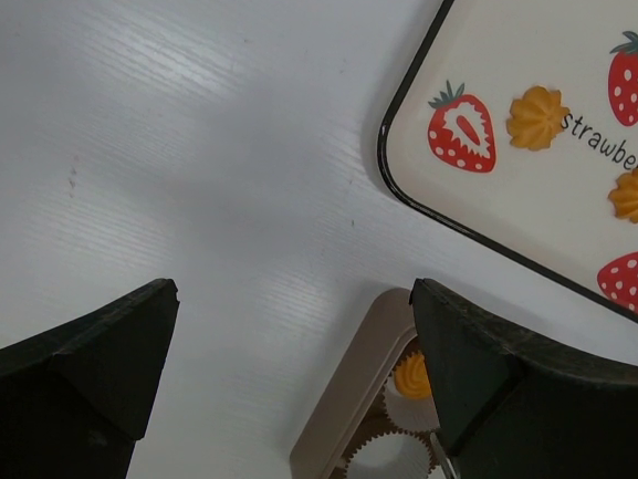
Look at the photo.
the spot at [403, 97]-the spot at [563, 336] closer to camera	the spot at [403, 97]
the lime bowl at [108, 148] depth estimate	not in frame
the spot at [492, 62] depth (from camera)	28.5 centimetres
